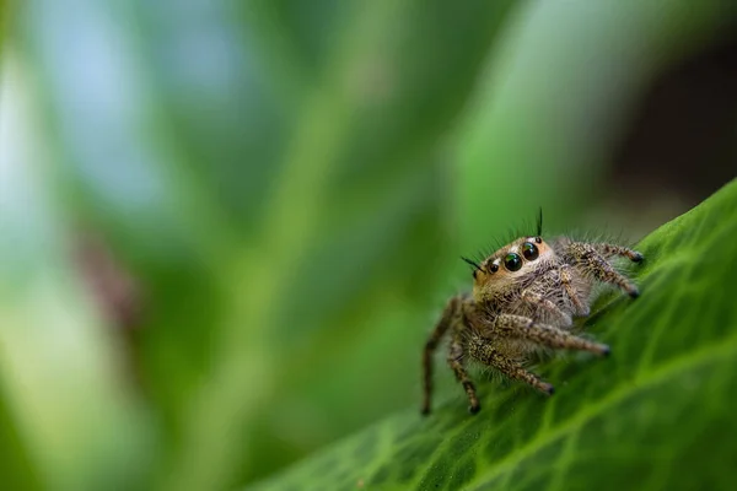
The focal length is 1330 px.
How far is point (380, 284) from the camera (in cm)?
9.6
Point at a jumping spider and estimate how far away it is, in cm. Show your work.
Position in the image: (523, 307)
Opposite edges: (425, 376), (619, 246)
Apparent size = √((619 − 425)² + (376 − 246)²) = 234 px
Real size ≈ 1.2 cm
Depth = focal length × real size / apparent size = 1330 × 1.2 / 234 = 6.8 cm
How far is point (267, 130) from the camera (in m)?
0.098
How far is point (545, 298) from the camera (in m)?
0.067
